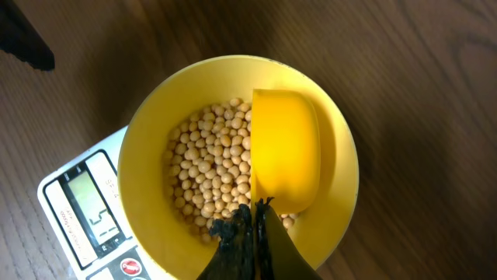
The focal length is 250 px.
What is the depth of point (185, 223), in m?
0.15
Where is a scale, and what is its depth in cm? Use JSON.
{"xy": [78, 193], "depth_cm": 18.2}
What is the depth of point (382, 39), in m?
0.23
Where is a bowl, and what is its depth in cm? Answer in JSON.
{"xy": [221, 78], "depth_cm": 14.4}
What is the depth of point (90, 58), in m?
0.22
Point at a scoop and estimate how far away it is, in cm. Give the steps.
Pixel: (285, 152)
Endpoints: (285, 90), (285, 213)
Size in the image = 213 - 90 = 123 px
Physical size ≈ 6.1 cm
Distance = focal length * physical size / size in the image = 250 * 6.1 / 123 = 12.4 cm
